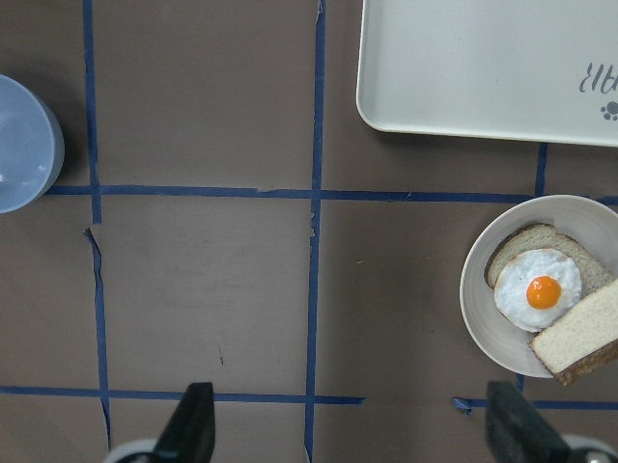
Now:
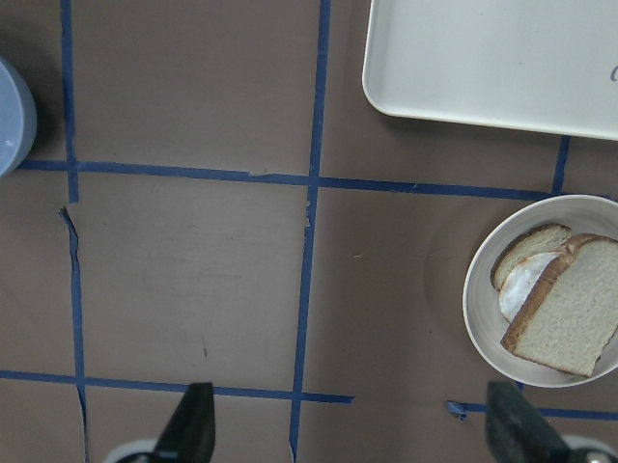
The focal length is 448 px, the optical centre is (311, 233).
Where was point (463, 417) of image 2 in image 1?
[469, 411]
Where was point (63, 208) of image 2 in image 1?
[87, 229]
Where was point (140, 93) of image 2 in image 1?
[157, 121]
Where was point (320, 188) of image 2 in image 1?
[322, 200]
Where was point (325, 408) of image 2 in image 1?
[337, 410]
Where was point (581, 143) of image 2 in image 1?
[558, 149]
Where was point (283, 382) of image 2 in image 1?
[296, 386]
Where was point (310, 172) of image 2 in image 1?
[313, 186]
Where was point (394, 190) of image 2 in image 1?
[391, 199]
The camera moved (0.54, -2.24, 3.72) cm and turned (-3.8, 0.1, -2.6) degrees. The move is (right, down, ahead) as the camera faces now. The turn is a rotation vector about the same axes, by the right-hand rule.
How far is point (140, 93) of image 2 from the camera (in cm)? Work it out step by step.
In image 1: (157, 121)
Lens distortion: small
Corrected for the turn = (157, 121) rotated by (3.8, -0.1, 2.6) degrees = (159, 82)
Parallax in x = 159 - 140 = 19 px
Pixels from centre = 159 - 311 = -152 px
Depth = (focal length × move right - pixels from centre × move ahead) / parallax = (448 × 0.54 - (-152) × 3.72) / 19 = (241.92 - (-565.44)) / 19 = 807.36 / 19 = 42.5 cm
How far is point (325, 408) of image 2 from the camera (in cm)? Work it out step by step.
In image 1: (337, 410)
Lens distortion: small
Corrected for the turn = (337, 410) rotated by (3.8, -0.1, 2.6) degrees = (328, 377)
Parallax in y = 377 - 408 = -31 px
Pixels from centre = 377 - 233 = 144 px
Depth = (focal length × move down - pixels from centre × move ahead) / parallax = (448 × (-2.24) - 144 × 3.72) / (-31) = (-1003.52 - 535.68) / (-31) = -1539.2 / (-31) = 49.7 cm
